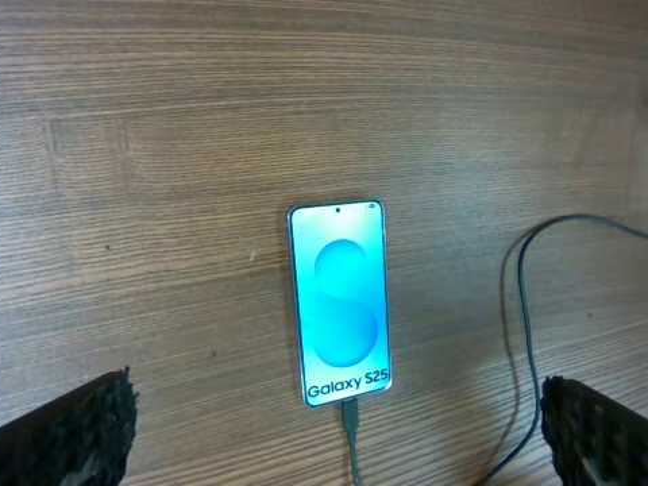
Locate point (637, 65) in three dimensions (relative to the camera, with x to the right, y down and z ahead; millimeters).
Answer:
(301, -171, 400)

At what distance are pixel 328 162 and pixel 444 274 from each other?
0.436 feet

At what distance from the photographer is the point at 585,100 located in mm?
382

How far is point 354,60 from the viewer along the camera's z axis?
0.995ft

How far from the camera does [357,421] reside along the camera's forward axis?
0.337 metres

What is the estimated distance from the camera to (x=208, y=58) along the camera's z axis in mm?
272

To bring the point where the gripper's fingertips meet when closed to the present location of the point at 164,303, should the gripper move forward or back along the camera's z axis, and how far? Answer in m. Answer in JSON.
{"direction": "forward", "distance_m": 0.185}

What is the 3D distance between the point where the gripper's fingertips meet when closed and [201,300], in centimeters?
21.0

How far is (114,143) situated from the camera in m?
0.260

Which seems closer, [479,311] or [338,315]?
[338,315]

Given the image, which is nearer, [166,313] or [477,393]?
[166,313]

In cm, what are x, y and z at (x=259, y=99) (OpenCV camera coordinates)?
(-4.1, -9.3, 28.5)

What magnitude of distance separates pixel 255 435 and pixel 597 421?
0.274 m

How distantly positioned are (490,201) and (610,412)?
0.305 metres

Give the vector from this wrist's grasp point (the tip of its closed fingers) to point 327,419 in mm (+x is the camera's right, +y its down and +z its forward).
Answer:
(-1, 99, 234)

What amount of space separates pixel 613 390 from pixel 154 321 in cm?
45.8

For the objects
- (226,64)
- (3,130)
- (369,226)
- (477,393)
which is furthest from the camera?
(477,393)

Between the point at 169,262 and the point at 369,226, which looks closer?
the point at 169,262

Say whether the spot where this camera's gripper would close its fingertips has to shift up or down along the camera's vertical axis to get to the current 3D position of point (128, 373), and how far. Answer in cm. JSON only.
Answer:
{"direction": "down", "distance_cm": 4.7}

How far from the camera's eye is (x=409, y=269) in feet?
1.110

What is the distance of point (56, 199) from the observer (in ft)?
0.832

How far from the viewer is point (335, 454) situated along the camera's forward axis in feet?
1.102

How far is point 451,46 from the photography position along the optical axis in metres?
0.328

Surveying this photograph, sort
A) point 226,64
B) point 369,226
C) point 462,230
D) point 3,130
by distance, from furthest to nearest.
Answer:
point 462,230, point 369,226, point 226,64, point 3,130

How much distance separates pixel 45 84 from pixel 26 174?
0.051m

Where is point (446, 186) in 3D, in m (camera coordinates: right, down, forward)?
(0.097, -0.044, 0.341)

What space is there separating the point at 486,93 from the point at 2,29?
1.043 ft
